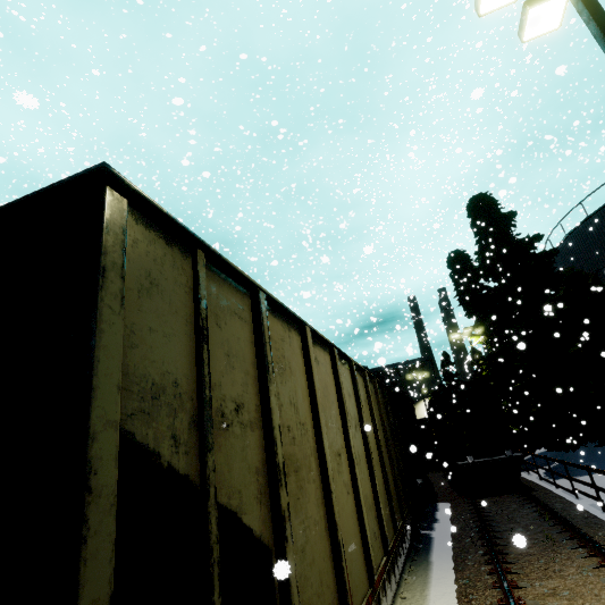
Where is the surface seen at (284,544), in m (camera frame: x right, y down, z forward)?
(-0.12, 1.57, 2.32)

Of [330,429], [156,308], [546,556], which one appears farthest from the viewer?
[546,556]

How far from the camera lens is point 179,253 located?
2236mm

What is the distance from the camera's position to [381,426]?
304 inches

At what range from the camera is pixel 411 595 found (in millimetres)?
7039

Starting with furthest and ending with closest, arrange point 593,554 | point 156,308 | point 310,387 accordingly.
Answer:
point 593,554 → point 310,387 → point 156,308

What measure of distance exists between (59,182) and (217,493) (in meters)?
1.73

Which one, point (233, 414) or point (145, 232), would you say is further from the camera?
point (233, 414)

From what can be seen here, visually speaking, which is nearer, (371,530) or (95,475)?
(95,475)

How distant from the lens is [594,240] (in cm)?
2052

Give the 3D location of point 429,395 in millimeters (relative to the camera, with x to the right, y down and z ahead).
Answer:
(22072, 16232, 61672)

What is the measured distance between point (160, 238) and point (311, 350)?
7.51 feet

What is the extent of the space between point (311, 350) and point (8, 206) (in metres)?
2.82

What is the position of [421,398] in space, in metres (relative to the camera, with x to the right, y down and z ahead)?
(20.78, 16.89, 61.97)

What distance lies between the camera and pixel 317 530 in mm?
3050

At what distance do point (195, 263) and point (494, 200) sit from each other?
25.2 meters

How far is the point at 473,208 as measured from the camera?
23266mm

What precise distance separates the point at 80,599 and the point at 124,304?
3.50ft

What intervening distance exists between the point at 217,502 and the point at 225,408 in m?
0.52

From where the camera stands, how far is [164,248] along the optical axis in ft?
6.90

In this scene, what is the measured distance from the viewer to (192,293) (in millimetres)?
2244

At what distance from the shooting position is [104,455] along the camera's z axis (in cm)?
138

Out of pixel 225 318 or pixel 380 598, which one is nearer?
pixel 225 318
